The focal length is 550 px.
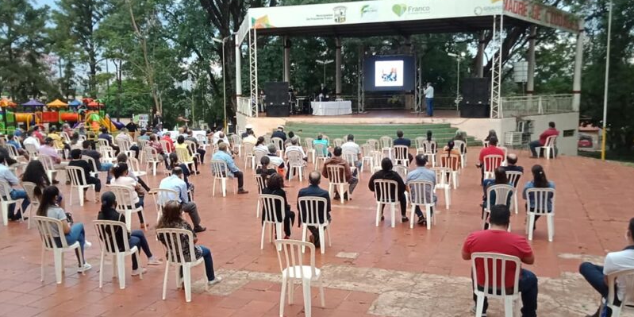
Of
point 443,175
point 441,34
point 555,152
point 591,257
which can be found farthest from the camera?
point 441,34

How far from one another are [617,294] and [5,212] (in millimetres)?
8049

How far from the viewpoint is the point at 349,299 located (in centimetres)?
506

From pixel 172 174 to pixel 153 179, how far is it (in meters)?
5.53

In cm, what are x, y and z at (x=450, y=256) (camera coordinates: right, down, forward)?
(159, 116, 652)

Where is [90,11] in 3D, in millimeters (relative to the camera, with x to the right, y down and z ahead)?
(-18369, -11912, 43936)

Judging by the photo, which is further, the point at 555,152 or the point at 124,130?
the point at 124,130

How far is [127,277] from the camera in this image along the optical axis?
5731mm

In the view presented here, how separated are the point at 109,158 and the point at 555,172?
1126cm

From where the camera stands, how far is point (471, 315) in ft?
15.4

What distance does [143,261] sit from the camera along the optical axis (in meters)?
6.27

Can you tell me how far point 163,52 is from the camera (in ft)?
96.0

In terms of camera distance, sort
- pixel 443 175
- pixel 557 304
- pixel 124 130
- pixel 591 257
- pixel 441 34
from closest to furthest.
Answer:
pixel 557 304
pixel 591 257
pixel 443 175
pixel 124 130
pixel 441 34

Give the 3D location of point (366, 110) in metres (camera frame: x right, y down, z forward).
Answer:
(2.47, -2.40, 27.60)

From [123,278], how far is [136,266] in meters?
0.38

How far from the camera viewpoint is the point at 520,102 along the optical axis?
20.7 metres

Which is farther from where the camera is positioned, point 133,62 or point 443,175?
point 133,62

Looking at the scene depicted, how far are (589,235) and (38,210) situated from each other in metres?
7.04

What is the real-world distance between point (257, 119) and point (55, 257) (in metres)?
17.0

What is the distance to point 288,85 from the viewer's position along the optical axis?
22.9 m

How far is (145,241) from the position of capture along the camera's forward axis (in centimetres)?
589

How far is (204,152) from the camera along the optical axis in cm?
1578

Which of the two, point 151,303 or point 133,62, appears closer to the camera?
point 151,303
